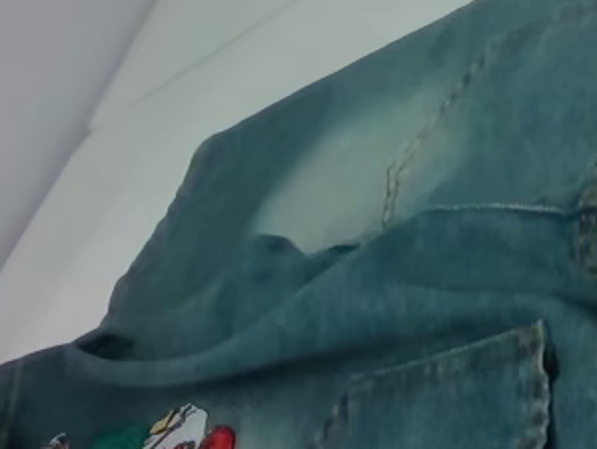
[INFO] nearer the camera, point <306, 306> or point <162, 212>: point <306, 306>
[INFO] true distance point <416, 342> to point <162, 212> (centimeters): 35.6
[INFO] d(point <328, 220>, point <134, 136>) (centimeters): 39.4
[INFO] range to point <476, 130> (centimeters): 43.9
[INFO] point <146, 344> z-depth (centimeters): 54.8
